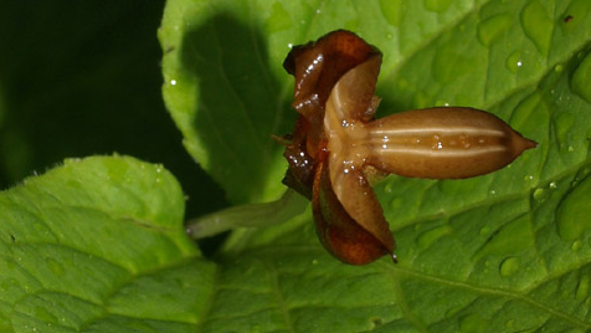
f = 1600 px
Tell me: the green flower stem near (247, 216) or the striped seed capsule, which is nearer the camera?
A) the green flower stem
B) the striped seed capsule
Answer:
B
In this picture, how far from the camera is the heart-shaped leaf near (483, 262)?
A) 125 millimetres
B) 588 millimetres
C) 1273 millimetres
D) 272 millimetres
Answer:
A
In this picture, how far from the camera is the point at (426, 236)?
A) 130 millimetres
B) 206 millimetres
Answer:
A
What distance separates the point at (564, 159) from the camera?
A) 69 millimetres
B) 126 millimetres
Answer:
B
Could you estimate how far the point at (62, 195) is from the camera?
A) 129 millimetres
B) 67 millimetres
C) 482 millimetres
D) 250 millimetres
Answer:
A
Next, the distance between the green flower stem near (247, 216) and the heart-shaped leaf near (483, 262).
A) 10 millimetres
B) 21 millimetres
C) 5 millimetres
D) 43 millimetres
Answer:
B
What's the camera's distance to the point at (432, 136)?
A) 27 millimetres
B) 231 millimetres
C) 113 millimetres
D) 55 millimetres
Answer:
C
